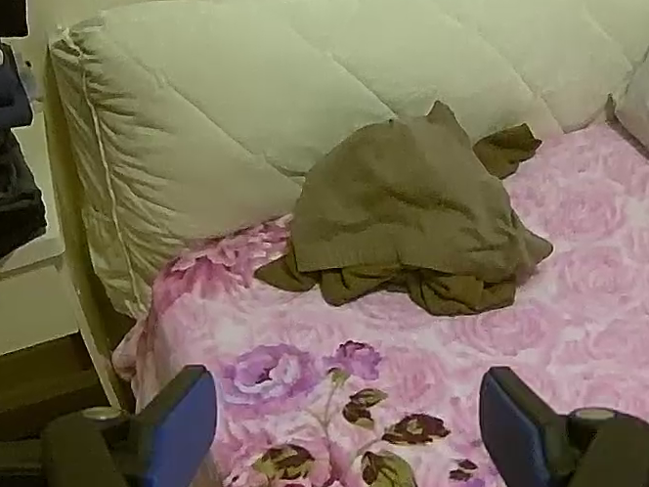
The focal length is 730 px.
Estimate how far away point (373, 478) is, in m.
0.716
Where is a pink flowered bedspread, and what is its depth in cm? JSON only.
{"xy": [608, 325], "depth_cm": 88.5}
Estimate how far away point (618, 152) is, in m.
1.225
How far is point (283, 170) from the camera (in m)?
1.075
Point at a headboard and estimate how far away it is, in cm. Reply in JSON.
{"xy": [364, 51], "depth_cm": 108.7}
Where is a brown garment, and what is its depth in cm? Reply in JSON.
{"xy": [412, 207], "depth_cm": 96.1}
